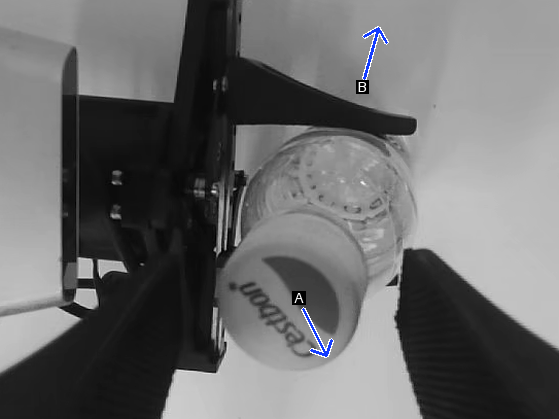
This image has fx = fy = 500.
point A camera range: 107 mm.
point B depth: 250 mm.
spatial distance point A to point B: 191 mm.
